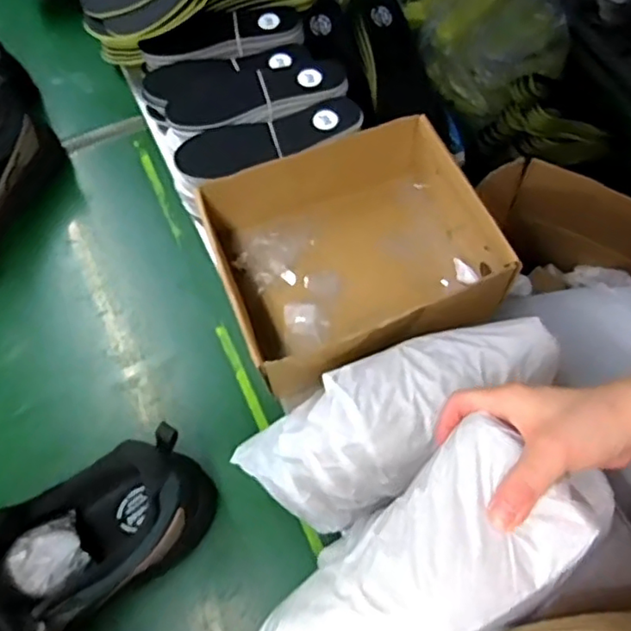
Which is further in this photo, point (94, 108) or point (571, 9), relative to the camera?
point (571, 9)

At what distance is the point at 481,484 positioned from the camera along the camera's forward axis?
0.393 meters

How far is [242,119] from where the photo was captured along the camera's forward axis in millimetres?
690

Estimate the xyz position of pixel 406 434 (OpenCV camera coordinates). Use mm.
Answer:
(72, 91, 494)

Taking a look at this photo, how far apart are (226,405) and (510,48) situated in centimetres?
125.6

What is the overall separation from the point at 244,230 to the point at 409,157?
205 millimetres

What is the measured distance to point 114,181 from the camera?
2.581 feet

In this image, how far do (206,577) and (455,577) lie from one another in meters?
0.307

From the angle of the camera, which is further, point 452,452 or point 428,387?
point 428,387

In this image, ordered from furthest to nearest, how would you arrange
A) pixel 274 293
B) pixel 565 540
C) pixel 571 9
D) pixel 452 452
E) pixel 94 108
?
1. pixel 571 9
2. pixel 94 108
3. pixel 274 293
4. pixel 452 452
5. pixel 565 540

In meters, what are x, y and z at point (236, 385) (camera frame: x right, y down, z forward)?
(-0.083, 0.072, 0.675)

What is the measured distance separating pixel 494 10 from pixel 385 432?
1.335m

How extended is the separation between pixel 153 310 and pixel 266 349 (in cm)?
16.1

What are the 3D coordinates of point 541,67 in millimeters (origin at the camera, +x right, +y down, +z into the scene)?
(566, -620, 1481)

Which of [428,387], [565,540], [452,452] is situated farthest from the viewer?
[428,387]

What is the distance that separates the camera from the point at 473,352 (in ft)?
1.707

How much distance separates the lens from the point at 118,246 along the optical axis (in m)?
0.754

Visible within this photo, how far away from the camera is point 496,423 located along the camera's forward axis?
0.408 m

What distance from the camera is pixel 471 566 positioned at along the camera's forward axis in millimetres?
370

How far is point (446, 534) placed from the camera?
381mm

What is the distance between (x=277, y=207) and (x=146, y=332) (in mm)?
203

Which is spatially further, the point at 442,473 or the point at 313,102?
the point at 313,102

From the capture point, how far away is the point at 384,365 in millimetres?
530
